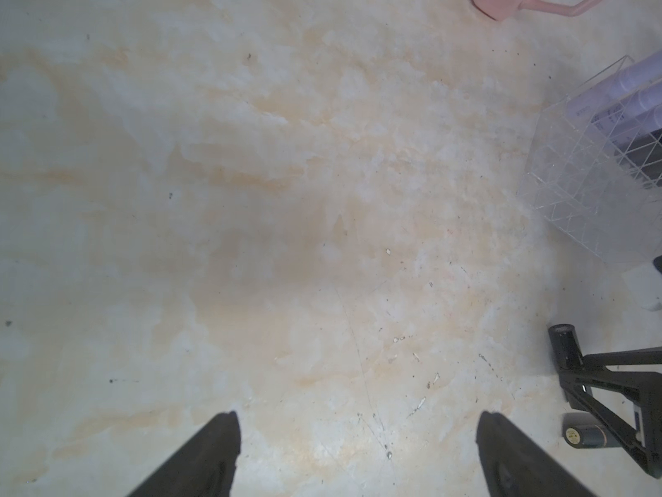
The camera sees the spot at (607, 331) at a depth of 0.27 meters.
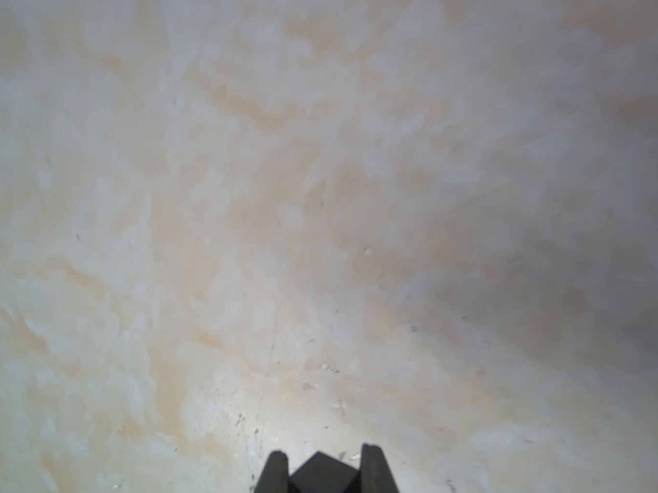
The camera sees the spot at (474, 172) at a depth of 0.17 meters.
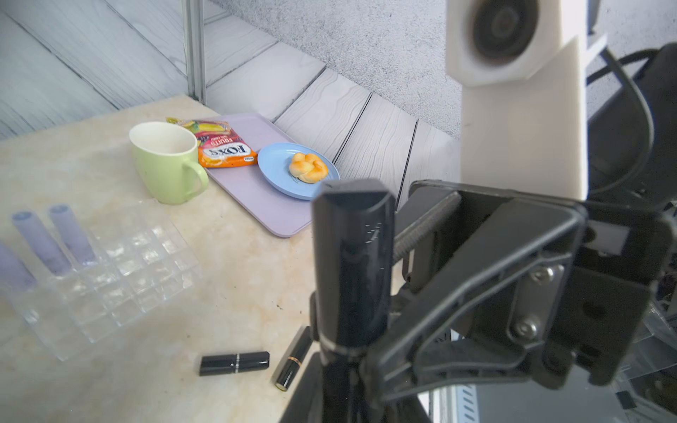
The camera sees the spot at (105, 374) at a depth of 0.24 meters.
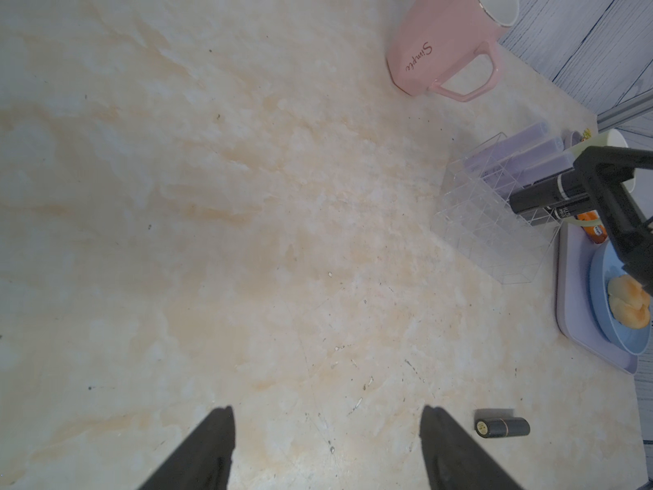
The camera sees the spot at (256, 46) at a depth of 0.26 meters.
